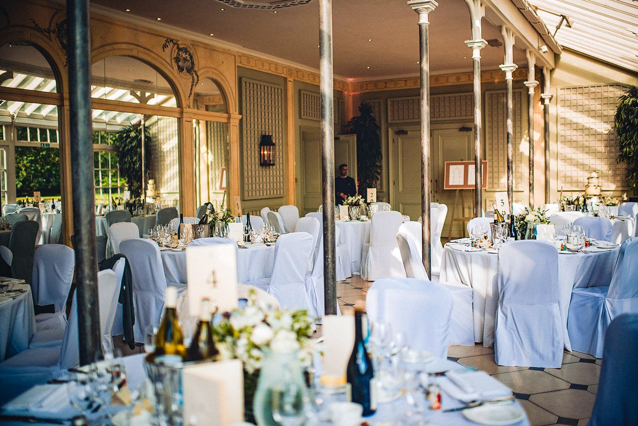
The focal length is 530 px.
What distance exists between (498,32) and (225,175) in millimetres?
5687

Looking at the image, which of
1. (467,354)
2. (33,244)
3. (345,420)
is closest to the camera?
(345,420)

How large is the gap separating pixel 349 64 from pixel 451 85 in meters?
2.94

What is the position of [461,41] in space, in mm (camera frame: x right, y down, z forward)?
(2713, -3268, 10156)

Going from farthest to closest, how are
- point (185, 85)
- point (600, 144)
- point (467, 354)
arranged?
point (600, 144), point (185, 85), point (467, 354)

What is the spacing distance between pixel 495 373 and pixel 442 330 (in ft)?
6.20

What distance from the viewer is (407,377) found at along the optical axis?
5.71ft

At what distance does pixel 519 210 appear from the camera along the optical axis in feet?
29.2

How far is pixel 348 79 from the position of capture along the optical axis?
14.0m

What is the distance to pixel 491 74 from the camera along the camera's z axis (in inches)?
507

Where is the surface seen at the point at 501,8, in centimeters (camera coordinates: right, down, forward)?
(266, -298, 774)

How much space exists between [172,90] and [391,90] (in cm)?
666

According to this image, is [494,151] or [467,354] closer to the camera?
[467,354]

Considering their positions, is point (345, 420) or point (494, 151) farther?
point (494, 151)

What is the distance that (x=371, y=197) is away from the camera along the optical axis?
948cm

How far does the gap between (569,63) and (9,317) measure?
12379 mm

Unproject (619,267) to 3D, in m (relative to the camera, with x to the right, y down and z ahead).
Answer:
(2.37, 0.43, 4.20)

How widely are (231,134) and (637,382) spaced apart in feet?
29.4

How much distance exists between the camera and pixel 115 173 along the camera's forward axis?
8.57m

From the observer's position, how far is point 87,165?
7.78 ft

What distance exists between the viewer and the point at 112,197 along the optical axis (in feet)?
27.9

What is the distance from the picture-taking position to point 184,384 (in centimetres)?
146

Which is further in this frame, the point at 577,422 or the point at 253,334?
the point at 577,422
